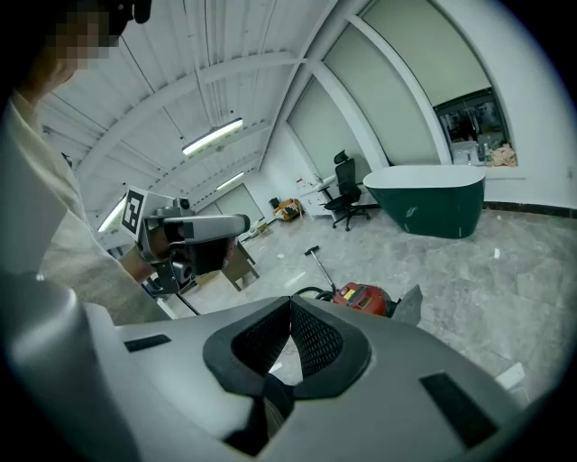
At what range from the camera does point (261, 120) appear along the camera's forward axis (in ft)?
9.092

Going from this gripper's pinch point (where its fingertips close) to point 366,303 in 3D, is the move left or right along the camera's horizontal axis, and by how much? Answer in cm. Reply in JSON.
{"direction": "right", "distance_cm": 35.1}

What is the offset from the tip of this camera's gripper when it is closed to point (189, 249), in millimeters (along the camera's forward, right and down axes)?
(65, -137, -27)

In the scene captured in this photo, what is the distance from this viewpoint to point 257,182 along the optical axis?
5559 millimetres

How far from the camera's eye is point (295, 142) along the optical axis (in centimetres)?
302.6

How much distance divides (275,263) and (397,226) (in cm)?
203.8

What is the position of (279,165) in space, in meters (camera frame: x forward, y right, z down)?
(4.399, -0.328, -2.260)

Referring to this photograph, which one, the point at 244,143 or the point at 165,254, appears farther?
the point at 244,143

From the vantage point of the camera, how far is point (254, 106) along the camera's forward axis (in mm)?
2139

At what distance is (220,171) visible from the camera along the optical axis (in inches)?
165.31

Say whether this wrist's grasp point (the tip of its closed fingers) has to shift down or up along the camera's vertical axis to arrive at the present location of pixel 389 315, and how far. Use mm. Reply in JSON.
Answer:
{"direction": "down", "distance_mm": 313}

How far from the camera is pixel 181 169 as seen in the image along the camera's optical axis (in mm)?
2466

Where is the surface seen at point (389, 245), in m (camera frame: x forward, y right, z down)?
(1.285, 1.078, 0.156)

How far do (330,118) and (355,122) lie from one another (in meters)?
0.656

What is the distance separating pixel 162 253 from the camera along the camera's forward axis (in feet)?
0.456

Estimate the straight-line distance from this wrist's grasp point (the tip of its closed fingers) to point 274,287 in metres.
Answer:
1.877

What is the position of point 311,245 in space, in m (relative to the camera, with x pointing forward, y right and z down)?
(2.336, 0.381, 0.250)

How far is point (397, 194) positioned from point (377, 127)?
4.071 ft

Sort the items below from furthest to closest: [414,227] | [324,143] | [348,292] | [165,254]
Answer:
[324,143] → [414,227] → [348,292] → [165,254]

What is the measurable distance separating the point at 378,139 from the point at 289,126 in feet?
7.451

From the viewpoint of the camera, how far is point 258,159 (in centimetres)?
482.3

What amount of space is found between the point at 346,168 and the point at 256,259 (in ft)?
9.030

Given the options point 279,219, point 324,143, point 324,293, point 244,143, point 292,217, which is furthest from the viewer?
point 279,219

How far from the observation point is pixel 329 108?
1.837 metres

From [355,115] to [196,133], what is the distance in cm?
270.1

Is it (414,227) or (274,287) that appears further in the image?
(274,287)

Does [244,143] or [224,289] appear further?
[244,143]
